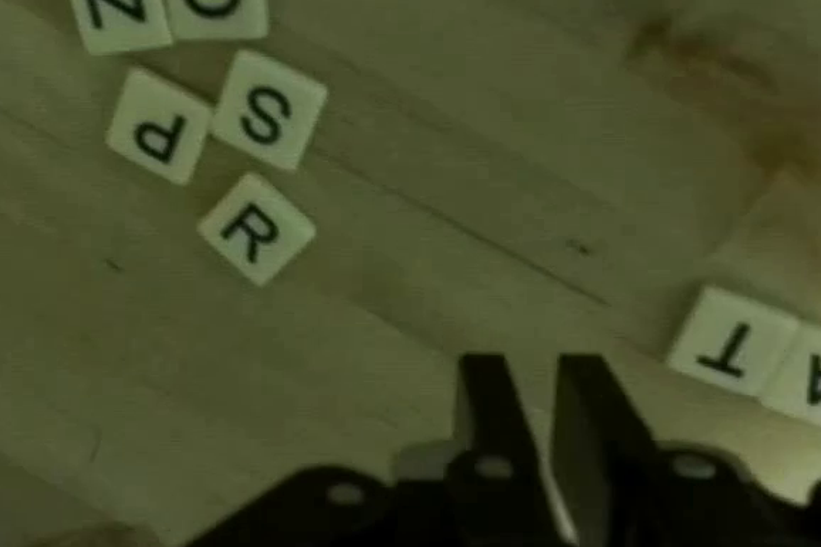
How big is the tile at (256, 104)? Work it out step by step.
Real size ≈ 1.9 cm
Opposite edges: (223, 89), (312, 130)
Apparent size = √((312 − 223)² + (130 − 89)²) = 98 px
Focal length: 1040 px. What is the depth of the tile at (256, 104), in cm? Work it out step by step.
Distance from the camera = focal length × real size ÷ apparent size = 1040 × 1.9 ÷ 98 = 20.2 cm
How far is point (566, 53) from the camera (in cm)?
18.4
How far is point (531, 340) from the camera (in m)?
0.214
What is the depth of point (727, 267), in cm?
19.6
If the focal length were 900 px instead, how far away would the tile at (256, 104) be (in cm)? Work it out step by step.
Distance from the camera = focal length × real size ÷ apparent size = 900 × 1.9 ÷ 98 = 17.4 cm
